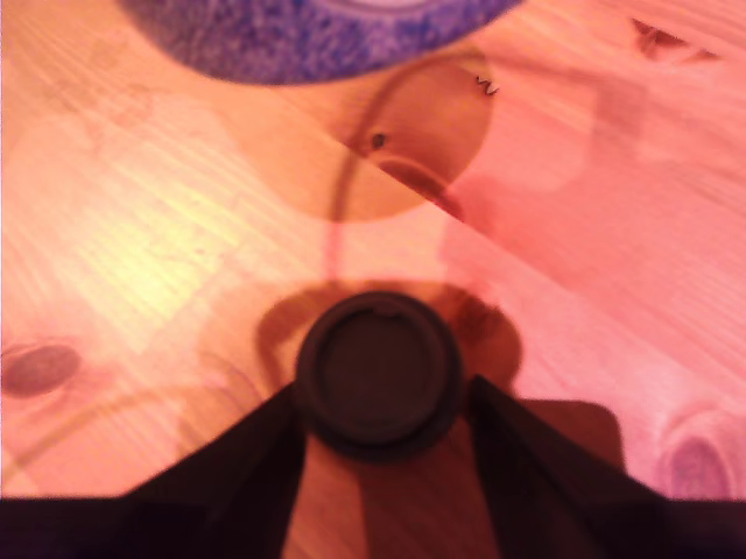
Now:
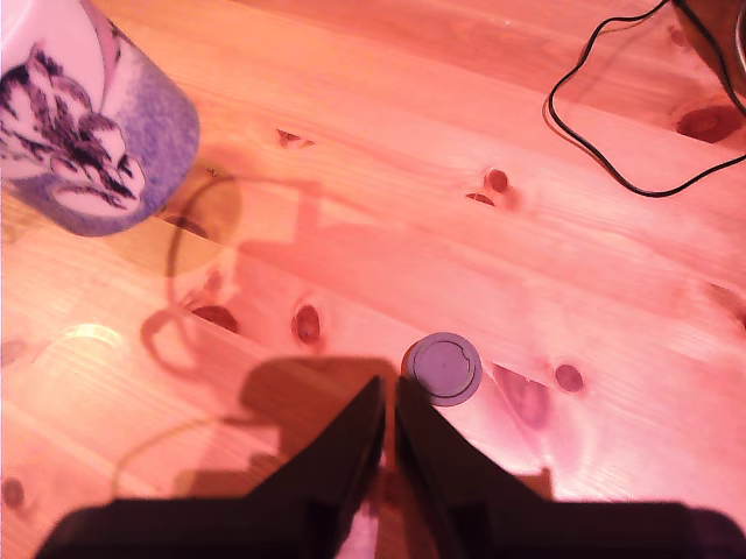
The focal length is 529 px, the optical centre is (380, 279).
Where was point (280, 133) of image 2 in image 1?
[639, 27]
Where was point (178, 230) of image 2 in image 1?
[405, 192]
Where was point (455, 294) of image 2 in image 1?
out of view
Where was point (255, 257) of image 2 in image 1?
[571, 288]
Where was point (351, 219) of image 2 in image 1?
out of view
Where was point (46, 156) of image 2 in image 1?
out of view
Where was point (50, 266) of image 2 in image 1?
[152, 213]
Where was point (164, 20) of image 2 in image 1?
out of view
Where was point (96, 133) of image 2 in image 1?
out of view
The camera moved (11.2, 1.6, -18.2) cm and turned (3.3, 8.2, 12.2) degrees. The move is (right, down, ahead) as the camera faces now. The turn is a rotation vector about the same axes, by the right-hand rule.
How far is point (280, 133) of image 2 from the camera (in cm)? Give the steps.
In image 1: (639, 27)
Lens distortion: small
With the camera's turn undone = (639, 27) rotated by (-3.3, -8.2, -12.2) degrees = (496, 37)
Shift in x = 496 - 280 = 216 px
Pixels from centre = 496 - 380 = 116 px
Depth = (focal length * move right - pixels from centre * move ahead) / shift = (529 * 11.2 - 116 * (-18.2)) / 216 = (5924.8 - (-2111.2)) / 216 = 8036 / 216 = 37.2 cm
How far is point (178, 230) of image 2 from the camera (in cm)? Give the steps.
In image 1: (405, 192)
Lens distortion: small
With the camera's turn undone = (405, 192) rotated by (-3.3, -8.2, -12.2) degrees = (314, 227)
Shift in x = 314 - 178 = 136 px
Pixels from centre = 314 - 380 = -66 px
Depth = (focal length * move right - pixels from centre * move ahead) / shift = (529 * 11.2 - (-66) * (-18.2)) / 136 = (5924.8 - 1201.2) / 136 = 4723.6 / 136 = 34.7 cm
